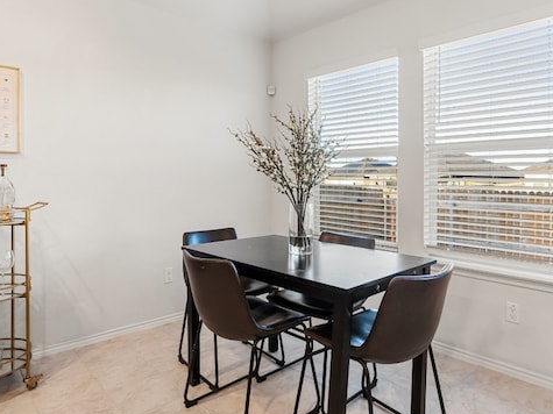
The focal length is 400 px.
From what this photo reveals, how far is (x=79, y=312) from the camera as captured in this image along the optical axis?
3040 millimetres

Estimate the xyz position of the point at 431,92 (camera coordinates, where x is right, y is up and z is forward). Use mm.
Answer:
(1104, 815, 2704)

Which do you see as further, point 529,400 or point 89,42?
point 89,42

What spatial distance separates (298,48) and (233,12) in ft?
2.22

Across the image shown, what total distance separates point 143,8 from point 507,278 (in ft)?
10.7

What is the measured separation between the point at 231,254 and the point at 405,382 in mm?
1298

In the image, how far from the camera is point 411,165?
2.85 m

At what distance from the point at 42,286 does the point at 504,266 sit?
3067mm

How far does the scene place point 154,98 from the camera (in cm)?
328

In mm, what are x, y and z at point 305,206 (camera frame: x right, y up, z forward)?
(166, 4, 2181)

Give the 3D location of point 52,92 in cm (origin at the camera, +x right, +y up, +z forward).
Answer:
(-151, 79, 283)

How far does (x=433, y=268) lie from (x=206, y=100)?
7.79 ft

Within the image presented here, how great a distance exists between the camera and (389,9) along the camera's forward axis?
2.92 m

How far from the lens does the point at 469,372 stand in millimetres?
2415

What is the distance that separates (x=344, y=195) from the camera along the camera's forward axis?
354 centimetres

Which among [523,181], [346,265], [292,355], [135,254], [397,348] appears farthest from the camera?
[135,254]

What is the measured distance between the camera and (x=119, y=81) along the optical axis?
310cm

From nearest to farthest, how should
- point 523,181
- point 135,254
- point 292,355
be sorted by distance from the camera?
point 523,181
point 292,355
point 135,254

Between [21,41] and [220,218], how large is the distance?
6.41ft

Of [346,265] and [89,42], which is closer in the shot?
[346,265]

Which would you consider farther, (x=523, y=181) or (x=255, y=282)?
(x=255, y=282)

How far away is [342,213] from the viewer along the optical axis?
3562 millimetres

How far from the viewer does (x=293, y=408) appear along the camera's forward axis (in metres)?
2.10
